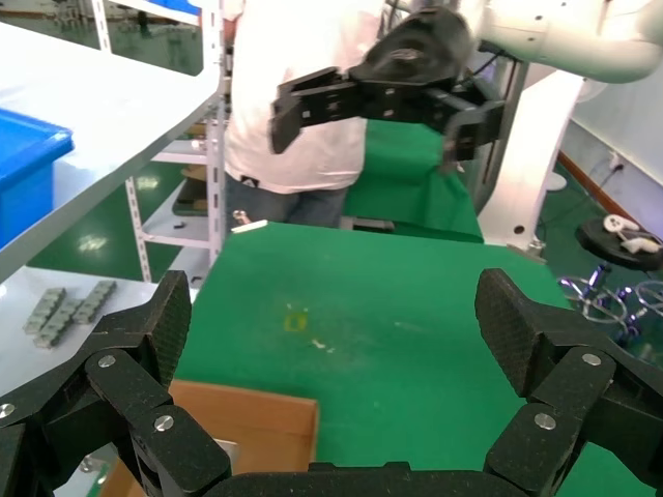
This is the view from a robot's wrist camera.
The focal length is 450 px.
What's the distance to pixel x=551, y=194 from the camera position? I need it in centimetres. Return JSON.
=> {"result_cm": 322}
Could you figure out which of pixel x=33, y=205 and pixel x=173, y=239 is farther away? Return JSON.
=> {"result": "pixel x=173, y=239"}
Is it the case that pixel x=404, y=143 is closer to the camera than pixel x=79, y=189? Return JSON.
=> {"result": false}
For my depth test, please say which of pixel x=53, y=98 and pixel x=577, y=88 is the farther object. Return JSON.
=> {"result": "pixel x=577, y=88"}
What's the length of the vector from pixel x=33, y=205 to pixel x=173, y=239? I need it in centimetres. Return JSON.
=> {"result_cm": 136}
